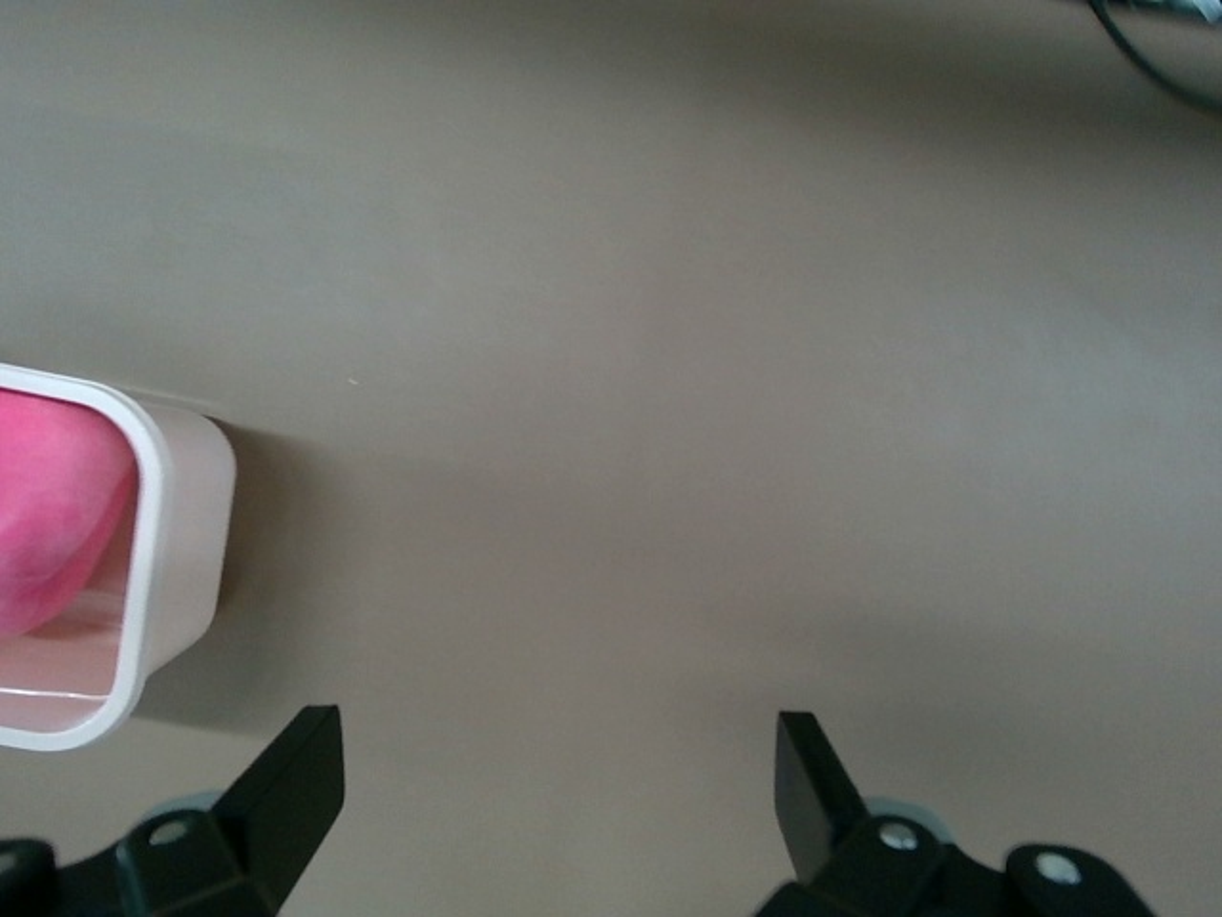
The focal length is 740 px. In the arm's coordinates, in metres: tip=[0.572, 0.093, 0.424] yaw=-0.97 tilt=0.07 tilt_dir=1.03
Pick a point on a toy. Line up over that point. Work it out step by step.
Toy: at (60, 518)
Going straight down, the gripper lands at: (614, 510)
Error right in the picture ≈ -0.341 m
Error up in the picture ≈ 0.013 m
Picture right, in the arm's axes = (cos(yaw), sin(yaw)) = (cos(-0.97), sin(-0.97)) = (0.565, -0.825)
Picture up, in the arm's axes = (-sin(yaw), cos(yaw)) = (0.825, 0.565)
Move = error right * picture right + error up * picture up = -0.341 * (0.565, -0.825) + 0.013 * (0.825, 0.565) = (-0.182, 0.289) m
Target = tip + move = (0.572, 0.093) + (-0.182, 0.289) = (0.390, 0.382) m
Distance to move = sqrt((-0.182)^2 + 0.289^2) = 0.342 m
Already lined up (within 0.02 m)? 0.342 >= 0.02, so no
